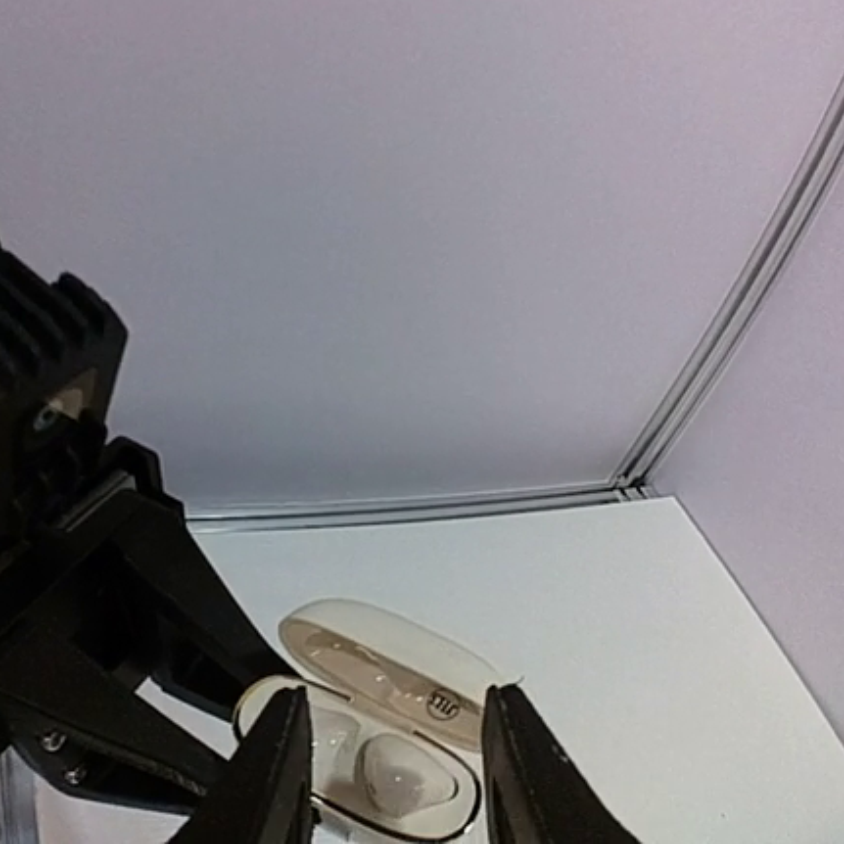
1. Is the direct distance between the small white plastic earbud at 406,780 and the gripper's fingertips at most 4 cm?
Yes
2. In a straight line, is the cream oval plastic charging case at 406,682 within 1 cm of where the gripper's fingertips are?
No
